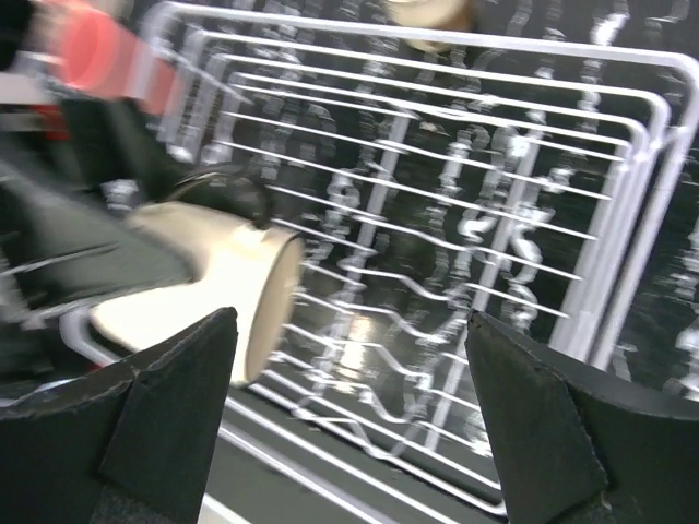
[request] which way to nudge the arm for the cream mug at (246, 266), left or right
Reply in plain English.
[reply] From what I can see, left.
[request] How far forward along the gripper's pointing direction does the cream mug at (246, 266) sit relative to the gripper's fingertips, in cm? Reply in plain English.
[reply] About 5.0 centimetres.
[request] Along the gripper's forward direction, how far do the fingertips have left to the pink tumbler, in cm? Reply in plain English.
[reply] 35.6 centimetres in the pointing direction.
[request] How far should the hand move laterally to line up with the pink tumbler, in cm? Reply in plain English.
[reply] Looks like 25.2 centimetres to the left.
